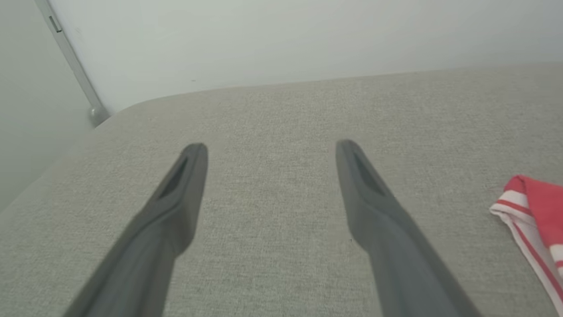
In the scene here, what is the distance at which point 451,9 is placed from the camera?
0.537 meters

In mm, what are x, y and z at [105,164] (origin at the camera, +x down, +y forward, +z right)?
(6, 370, -198)

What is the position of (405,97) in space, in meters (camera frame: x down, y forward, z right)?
(-0.070, 0.364, 0.143)

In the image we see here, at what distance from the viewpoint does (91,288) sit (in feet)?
0.210

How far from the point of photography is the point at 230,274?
0.225m

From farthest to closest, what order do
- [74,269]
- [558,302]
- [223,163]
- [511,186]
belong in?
[223,163], [74,269], [511,186], [558,302]

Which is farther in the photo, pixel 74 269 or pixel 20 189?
pixel 20 189

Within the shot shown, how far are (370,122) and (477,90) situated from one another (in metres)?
0.134

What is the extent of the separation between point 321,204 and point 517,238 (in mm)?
129

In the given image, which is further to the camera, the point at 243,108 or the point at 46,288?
the point at 243,108

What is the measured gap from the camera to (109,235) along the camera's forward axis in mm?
275

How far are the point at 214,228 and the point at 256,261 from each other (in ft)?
0.158

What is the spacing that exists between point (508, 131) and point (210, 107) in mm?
343

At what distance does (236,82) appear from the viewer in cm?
71.9

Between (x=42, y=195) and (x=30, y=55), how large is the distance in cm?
47.6

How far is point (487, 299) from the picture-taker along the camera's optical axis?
0.182 meters

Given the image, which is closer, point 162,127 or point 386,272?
point 386,272

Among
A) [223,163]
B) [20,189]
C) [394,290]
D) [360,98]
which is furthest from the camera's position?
[20,189]

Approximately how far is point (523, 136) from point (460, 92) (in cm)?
9.8

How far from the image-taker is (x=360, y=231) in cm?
8.5

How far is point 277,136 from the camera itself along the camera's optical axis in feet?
1.127

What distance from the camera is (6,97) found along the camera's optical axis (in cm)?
61.8

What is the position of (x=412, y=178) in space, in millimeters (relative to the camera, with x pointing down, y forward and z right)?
(16, 259, 105)
